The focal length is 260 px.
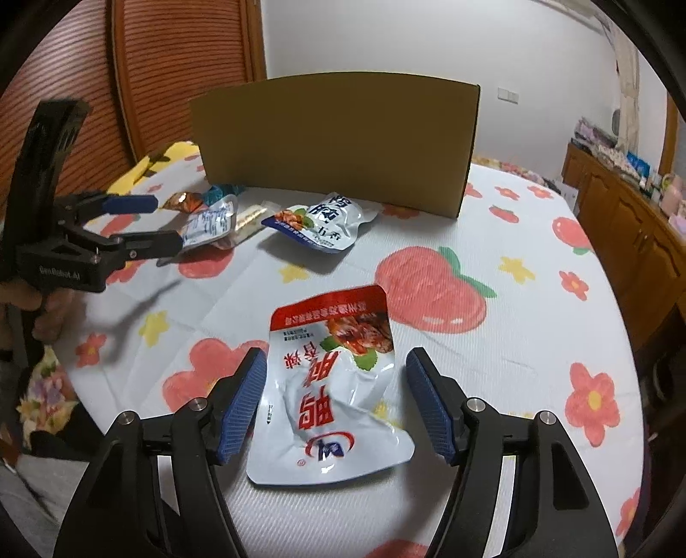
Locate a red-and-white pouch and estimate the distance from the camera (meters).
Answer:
(330, 386), 0.096 meters

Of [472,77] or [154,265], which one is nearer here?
[154,265]

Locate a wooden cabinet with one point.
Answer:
(634, 223)

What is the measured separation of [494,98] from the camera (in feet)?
4.266

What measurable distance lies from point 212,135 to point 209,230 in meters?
0.143

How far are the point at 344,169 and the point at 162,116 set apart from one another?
0.883m

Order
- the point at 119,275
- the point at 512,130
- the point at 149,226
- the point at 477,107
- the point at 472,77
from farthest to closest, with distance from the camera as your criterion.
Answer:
1. the point at 512,130
2. the point at 472,77
3. the point at 149,226
4. the point at 119,275
5. the point at 477,107

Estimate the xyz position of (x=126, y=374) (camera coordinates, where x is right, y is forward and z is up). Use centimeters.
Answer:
(-12.6, 11.5, -5.4)

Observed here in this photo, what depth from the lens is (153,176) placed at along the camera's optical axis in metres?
0.373

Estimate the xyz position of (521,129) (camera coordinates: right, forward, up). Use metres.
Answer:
(1.397, 1.368, 1.167)

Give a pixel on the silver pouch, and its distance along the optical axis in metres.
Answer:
(210, 223), 0.195 metres

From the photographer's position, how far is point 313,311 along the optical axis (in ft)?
0.405

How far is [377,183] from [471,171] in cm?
18.8

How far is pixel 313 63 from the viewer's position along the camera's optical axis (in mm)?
1547

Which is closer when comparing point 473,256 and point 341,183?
point 473,256

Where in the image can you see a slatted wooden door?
(180,64)

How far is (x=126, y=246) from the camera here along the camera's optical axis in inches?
4.70

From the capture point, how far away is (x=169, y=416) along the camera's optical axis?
2.68 inches

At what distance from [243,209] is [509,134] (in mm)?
2131

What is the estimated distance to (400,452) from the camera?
0.077 metres

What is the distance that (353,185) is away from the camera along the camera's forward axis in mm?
234
